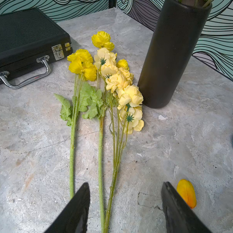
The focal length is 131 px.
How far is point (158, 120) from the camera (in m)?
0.342
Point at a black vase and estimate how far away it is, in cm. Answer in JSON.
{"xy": [171, 60], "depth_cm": 25.1}
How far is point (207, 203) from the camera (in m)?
0.252
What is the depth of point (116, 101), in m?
0.341
